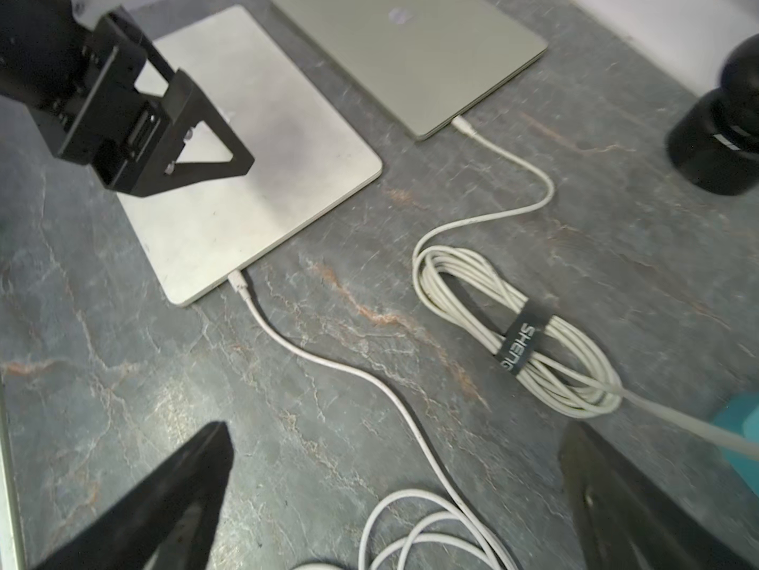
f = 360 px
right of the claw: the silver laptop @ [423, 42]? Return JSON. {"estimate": true}
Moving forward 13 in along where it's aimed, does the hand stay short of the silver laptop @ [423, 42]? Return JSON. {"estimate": true}
